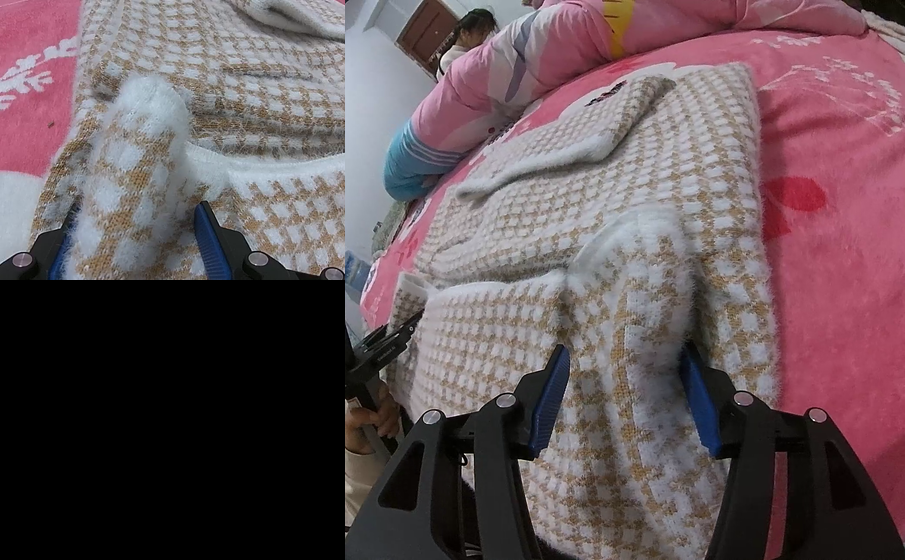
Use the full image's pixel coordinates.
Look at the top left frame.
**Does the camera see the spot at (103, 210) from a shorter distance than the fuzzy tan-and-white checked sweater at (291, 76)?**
Yes.

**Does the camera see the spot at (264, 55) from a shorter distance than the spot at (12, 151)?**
No.

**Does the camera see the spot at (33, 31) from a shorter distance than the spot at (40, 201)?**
No.

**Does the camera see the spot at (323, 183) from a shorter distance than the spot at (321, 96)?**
Yes.

